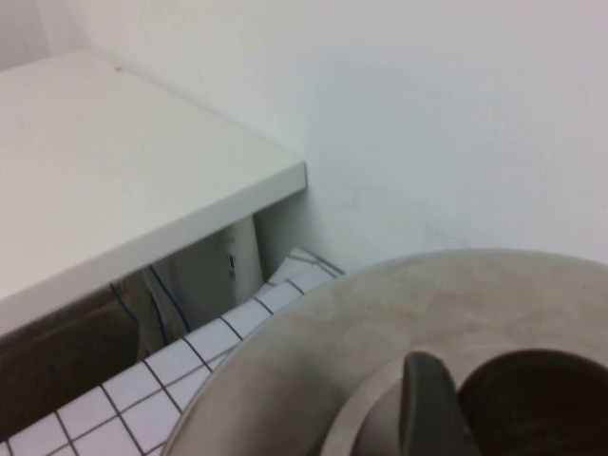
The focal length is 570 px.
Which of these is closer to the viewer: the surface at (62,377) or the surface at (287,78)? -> the surface at (287,78)
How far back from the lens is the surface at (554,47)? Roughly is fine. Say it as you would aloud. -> thirty-four centimetres
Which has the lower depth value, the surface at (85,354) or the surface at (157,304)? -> the surface at (157,304)
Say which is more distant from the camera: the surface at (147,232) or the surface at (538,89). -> the surface at (147,232)
